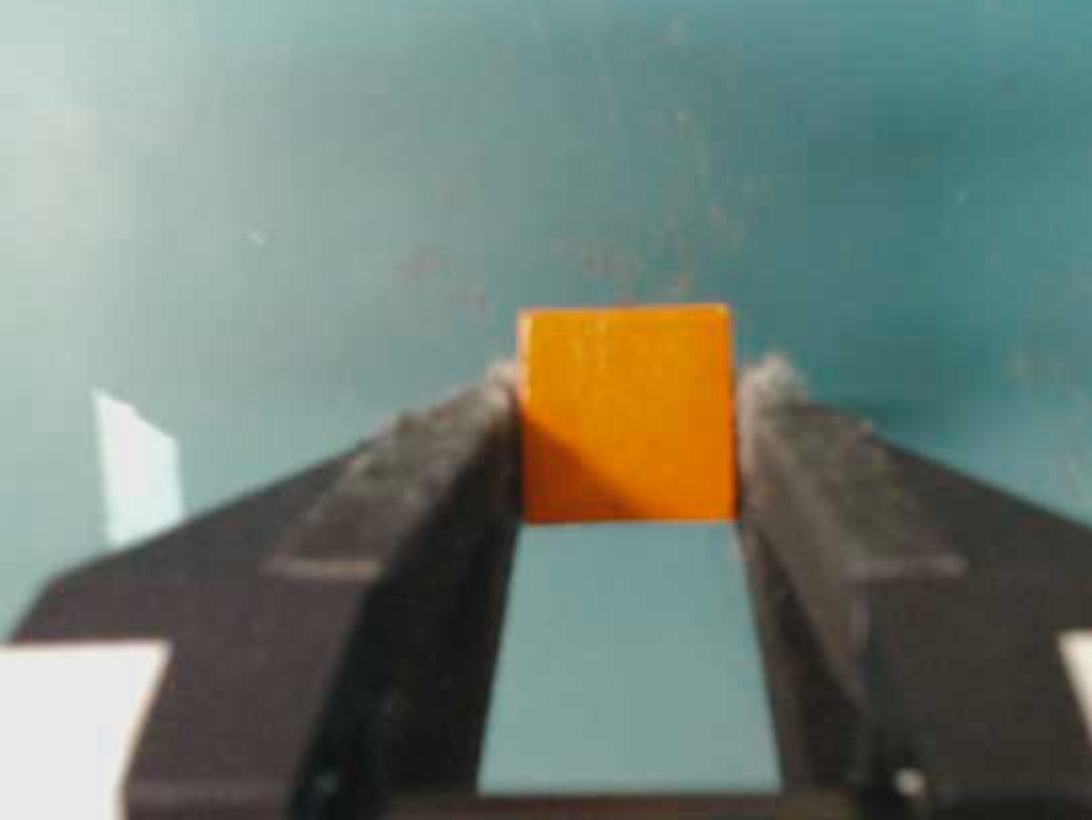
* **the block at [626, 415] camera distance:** 145 mm.
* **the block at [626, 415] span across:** 24 mm.
